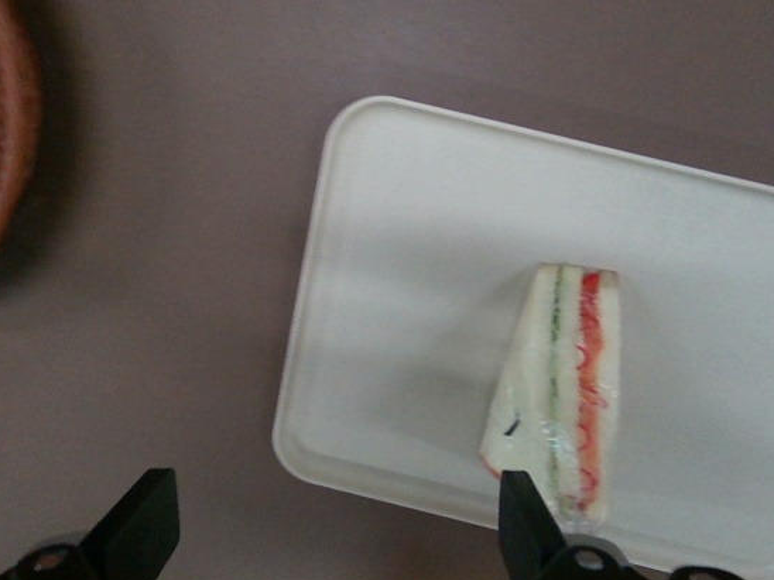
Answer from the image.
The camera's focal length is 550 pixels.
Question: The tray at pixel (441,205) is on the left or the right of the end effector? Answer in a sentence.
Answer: Relative to my fingers, the tray at pixel (441,205) is on my right.

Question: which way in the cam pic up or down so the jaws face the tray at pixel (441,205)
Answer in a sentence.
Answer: Per the wrist feed, pointing the jaws at the tray at pixel (441,205) needs a move up.

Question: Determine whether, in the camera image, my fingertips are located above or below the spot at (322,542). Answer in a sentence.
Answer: In the camera image, the fingertips are above the spot at (322,542).

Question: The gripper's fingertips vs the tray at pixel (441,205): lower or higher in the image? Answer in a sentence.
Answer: The gripper's fingertips are lower in the image.

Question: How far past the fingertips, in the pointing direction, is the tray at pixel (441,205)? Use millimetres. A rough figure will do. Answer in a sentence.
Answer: Along where the gripper points, the separation between its tips and the tray at pixel (441,205) is 184 millimeters.

